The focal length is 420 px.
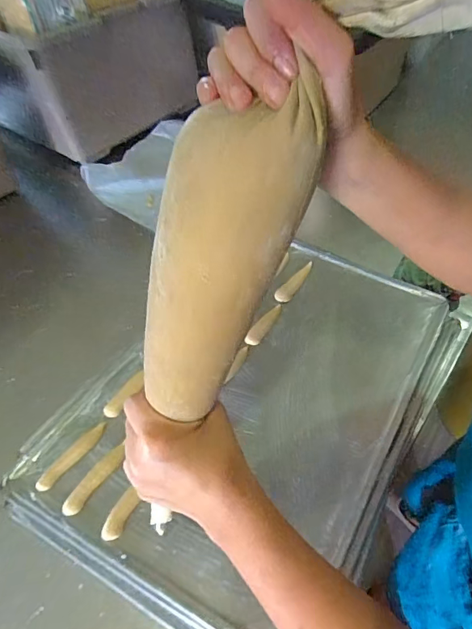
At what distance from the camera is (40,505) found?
45.5 cm

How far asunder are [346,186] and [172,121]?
2.555 feet

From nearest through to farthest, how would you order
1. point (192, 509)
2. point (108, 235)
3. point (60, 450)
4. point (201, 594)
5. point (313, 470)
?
point (192, 509)
point (201, 594)
point (313, 470)
point (60, 450)
point (108, 235)

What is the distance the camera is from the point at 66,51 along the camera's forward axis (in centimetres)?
82.2

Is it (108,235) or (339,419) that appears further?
(108,235)

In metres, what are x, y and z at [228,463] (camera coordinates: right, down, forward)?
(-0.001, 0.116, 0.332)

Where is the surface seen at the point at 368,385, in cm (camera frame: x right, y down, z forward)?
(16.6, 8.8, 49.2)

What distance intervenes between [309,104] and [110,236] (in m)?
0.604

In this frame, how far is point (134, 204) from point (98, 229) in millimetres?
89

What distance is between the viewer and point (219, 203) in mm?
253

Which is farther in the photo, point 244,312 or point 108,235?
point 108,235

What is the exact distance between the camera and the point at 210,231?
26.3cm

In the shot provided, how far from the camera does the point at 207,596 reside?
37.8 cm

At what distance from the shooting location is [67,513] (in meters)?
0.442

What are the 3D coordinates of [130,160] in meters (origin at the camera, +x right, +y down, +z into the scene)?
(-0.195, -0.305, 0.904)

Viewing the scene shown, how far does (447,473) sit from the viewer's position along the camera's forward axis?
489mm

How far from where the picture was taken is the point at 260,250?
268mm

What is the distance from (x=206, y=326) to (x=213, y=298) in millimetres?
23

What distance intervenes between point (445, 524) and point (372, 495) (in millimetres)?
100

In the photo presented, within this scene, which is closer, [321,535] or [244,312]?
[244,312]

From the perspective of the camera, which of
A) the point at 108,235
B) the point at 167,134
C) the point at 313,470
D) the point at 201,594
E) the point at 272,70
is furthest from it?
the point at 167,134

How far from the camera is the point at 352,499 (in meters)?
0.409

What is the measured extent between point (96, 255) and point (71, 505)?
0.440 m
